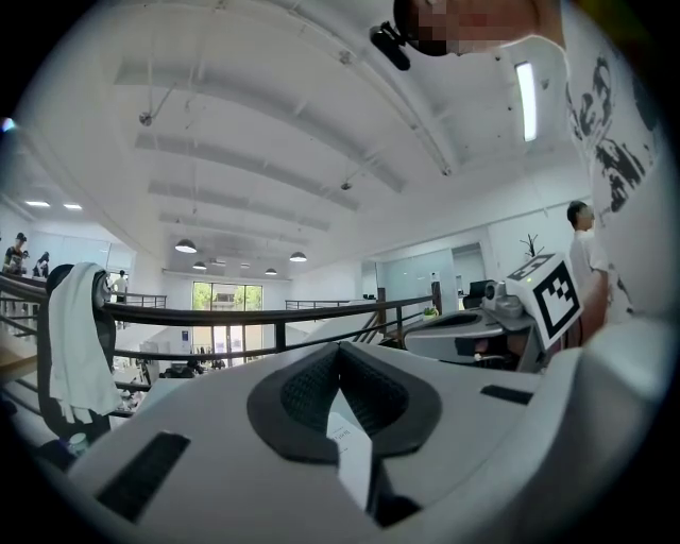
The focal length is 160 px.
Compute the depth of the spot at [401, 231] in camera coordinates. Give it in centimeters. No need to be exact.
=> Roughly 368 centimeters
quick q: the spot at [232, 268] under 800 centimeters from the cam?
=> Yes
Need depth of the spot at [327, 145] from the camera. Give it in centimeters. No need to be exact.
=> Roughly 225 centimeters
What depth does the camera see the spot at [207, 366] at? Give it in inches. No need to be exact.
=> Roughly 145 inches
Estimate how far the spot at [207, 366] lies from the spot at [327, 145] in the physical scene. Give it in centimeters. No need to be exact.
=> Roughly 655 centimeters
